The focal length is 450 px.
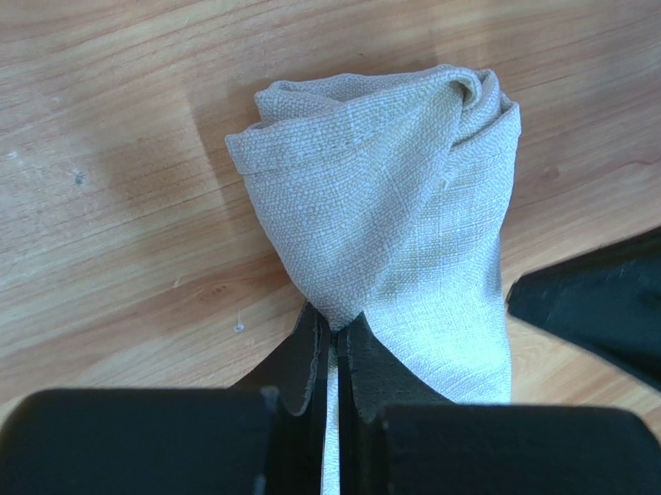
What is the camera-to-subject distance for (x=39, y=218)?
0.115 meters

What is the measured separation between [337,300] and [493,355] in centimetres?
7.3

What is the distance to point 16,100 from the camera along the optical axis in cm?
10.5

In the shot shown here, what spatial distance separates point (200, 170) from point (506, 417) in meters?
0.111

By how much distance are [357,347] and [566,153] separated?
130 mm

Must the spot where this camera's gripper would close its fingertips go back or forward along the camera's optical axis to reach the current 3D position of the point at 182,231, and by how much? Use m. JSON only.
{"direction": "back", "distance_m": 0.019}

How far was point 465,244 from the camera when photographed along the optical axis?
0.137 m

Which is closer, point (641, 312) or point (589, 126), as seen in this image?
point (641, 312)

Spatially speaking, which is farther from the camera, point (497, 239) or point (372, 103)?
point (497, 239)

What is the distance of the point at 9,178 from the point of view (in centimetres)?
11.0

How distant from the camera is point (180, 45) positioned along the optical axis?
0.373 feet

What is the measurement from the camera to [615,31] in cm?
16.3

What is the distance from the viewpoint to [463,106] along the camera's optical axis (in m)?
0.121

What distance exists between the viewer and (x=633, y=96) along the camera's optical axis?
178 millimetres

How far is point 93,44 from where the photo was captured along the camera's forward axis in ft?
0.351

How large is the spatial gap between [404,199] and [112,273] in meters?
0.084

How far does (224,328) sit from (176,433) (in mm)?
118

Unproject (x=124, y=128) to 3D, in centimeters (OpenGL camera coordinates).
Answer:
(-5.3, 3.1, -11.5)

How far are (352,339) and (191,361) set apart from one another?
0.067m

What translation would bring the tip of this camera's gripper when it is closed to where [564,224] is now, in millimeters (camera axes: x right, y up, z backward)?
(99, 30, -40)

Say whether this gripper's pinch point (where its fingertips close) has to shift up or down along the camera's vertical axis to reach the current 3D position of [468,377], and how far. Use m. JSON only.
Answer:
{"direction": "down", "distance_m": 0.026}

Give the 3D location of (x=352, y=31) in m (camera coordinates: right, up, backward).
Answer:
(0.006, 0.062, -0.128)

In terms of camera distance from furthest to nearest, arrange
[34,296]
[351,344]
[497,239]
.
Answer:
[497,239] > [34,296] > [351,344]

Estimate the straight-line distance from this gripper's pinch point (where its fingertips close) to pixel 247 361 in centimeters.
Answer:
3.6

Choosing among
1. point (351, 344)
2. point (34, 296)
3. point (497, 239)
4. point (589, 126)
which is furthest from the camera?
point (589, 126)

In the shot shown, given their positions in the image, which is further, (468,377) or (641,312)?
(468,377)

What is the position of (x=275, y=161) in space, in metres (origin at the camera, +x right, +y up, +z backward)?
(-0.013, 0.021, -0.108)
